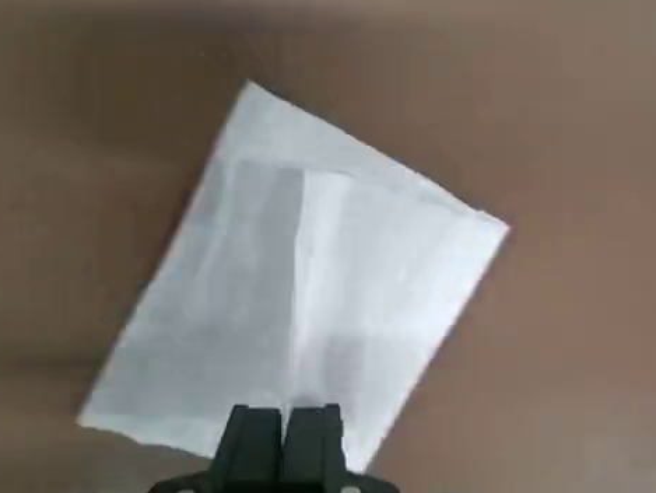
point (203,27) vs point (140,268) closest: point (203,27)
further back: point (224,455) or point (596,268): point (596,268)
3D dist point (203,27) to the white tissue at (301,279): 82 millimetres
the white tissue at (301,279) distance from viewpoint: 179 millimetres
depth reading for point (281,97): 148 millimetres
point (493,489) distance from lens: 242 millimetres
viewer distance to point (642,279): 201 millimetres
true distance point (596,268) to point (224,455): 148 millimetres
